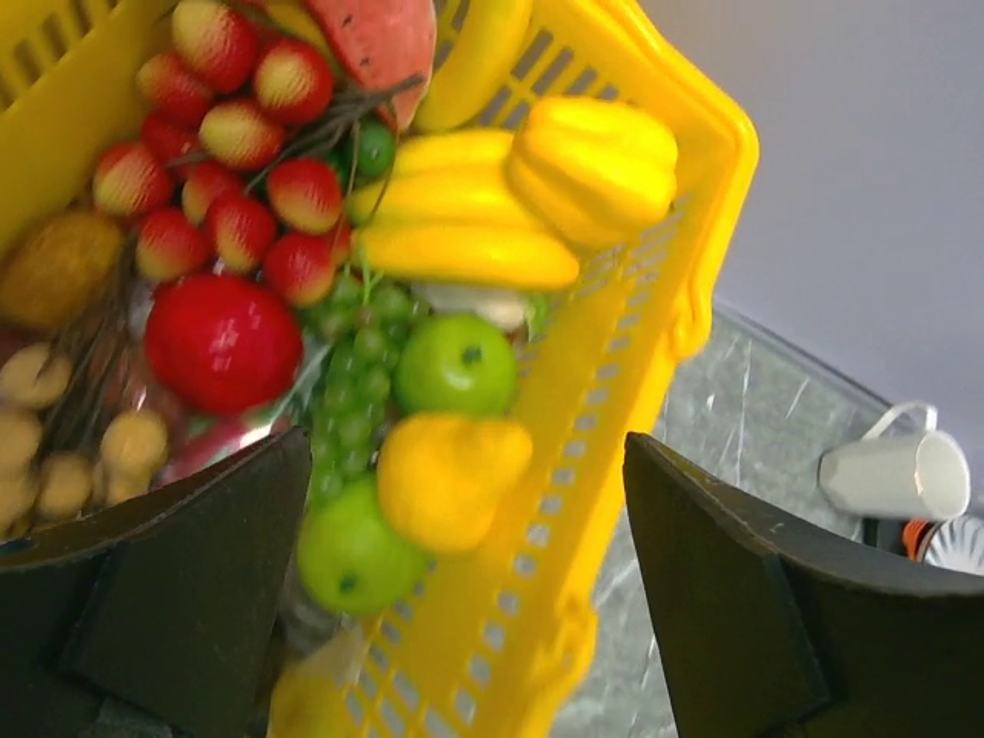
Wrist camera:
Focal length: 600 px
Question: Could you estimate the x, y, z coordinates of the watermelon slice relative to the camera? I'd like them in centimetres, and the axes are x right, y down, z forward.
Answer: -5.3, -18.4, 32.9

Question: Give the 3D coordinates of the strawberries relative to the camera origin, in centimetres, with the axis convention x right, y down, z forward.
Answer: -15.6, -11.8, 32.2

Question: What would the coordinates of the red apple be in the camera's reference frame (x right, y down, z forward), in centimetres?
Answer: -13.1, -1.6, 29.1

